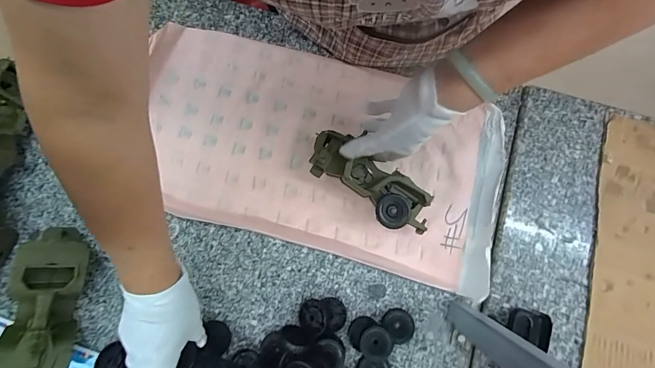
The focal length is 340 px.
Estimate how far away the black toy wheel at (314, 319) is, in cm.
46.3
